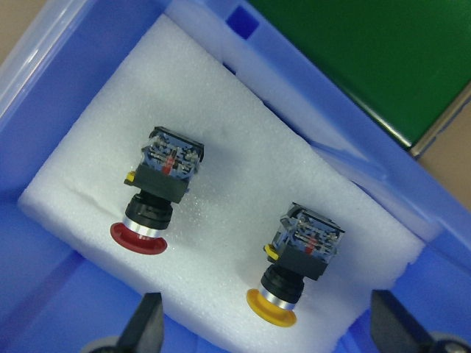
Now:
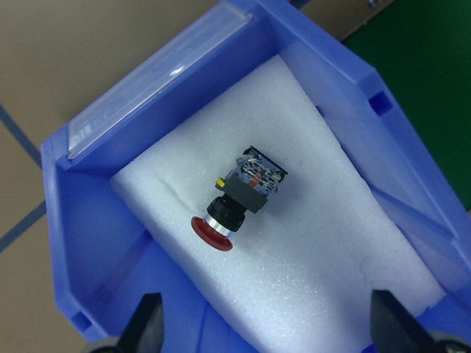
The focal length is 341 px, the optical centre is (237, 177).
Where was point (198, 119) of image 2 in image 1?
[94, 111]
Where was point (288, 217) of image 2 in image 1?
[227, 198]
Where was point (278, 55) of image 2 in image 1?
[163, 15]
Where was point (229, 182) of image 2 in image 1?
[137, 174]
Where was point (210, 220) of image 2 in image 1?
[130, 223]
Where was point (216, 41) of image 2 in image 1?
[71, 10]
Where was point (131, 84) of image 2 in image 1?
out of view
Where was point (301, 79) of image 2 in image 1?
[193, 35]
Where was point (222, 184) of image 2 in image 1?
[132, 179]
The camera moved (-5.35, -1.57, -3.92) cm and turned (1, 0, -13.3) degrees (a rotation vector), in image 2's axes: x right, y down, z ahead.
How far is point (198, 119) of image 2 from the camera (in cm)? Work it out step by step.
Match in image 1: (94, 111)
Lens distortion: small
Corrected for the turn = (94, 111) rotated by (-1, 0, 13.3) degrees = (113, 86)
Shift in x = 113 - 198 = -85 px
Pixels from centre = 113 - 237 = -124 px
Depth = (focal length · move right - pixels from centre · move ahead) / shift = (341 · (-5.35) - (-124) · (-3.92)) / (-85) = (-1824.35 - 486.08) / (-85) = -2310.43 / (-85) = 27.2 cm
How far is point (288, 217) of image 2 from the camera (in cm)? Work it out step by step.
Match in image 1: (227, 198)
Lens distortion: small
Corrected for the turn = (227, 198) rotated by (-1, 0, 13.3) degrees = (222, 201)
Shift in x = 222 - 288 = -66 px
Pixels from centre = 222 - 237 = -15 px
Depth = (focal length · move right - pixels from centre · move ahead) / shift = (341 · (-5.35) - (-15) · (-3.92)) / (-66) = (-1824.35 - 58.8) / (-66) = -1883.15 / (-66) = 28.5 cm
